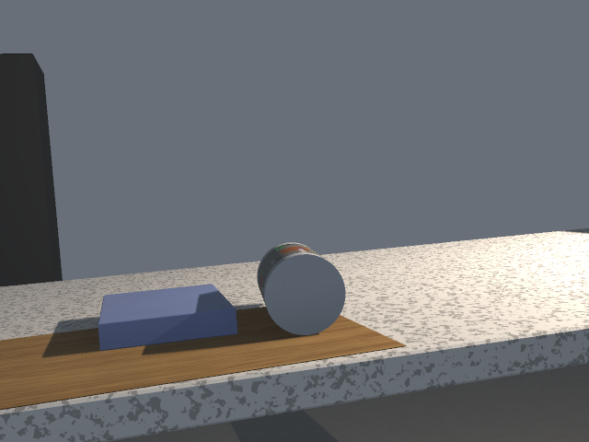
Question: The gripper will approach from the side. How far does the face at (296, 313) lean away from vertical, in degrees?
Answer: 0

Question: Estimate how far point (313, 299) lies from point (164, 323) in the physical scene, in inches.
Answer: 5

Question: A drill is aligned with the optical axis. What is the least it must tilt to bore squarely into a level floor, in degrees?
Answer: 86

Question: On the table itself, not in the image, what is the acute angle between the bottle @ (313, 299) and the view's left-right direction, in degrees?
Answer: 84

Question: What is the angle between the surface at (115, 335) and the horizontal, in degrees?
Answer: 90

